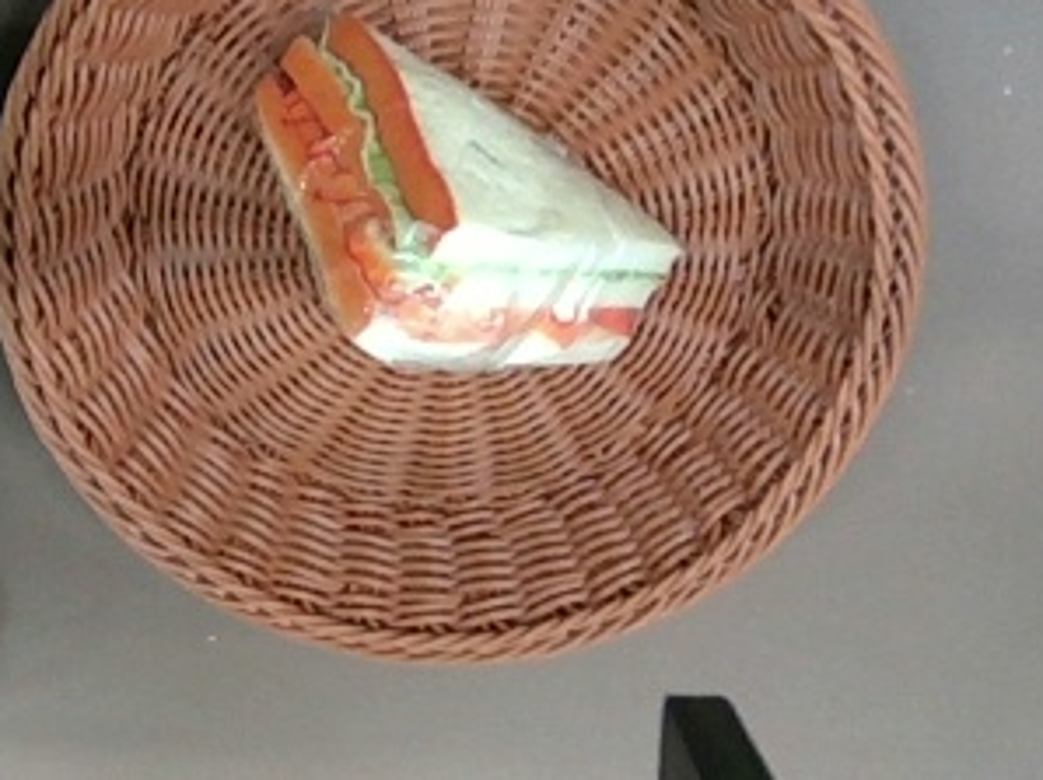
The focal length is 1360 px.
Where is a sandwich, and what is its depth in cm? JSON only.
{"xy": [470, 246], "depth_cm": 34.2}
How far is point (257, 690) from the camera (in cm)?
56.0
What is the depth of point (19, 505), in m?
0.528
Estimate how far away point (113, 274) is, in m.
0.470
